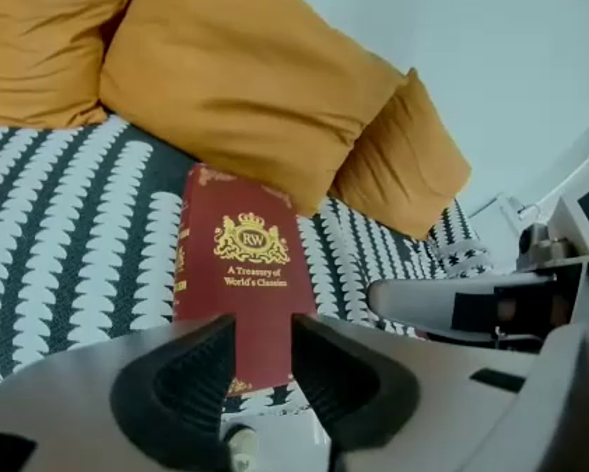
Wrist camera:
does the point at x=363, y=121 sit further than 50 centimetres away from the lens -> No.
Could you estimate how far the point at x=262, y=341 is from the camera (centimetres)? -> 21.4
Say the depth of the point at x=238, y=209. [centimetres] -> 26.8
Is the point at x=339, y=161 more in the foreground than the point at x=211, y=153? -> No.
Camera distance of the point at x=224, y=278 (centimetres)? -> 21.8
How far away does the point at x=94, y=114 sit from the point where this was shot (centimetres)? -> 22.6
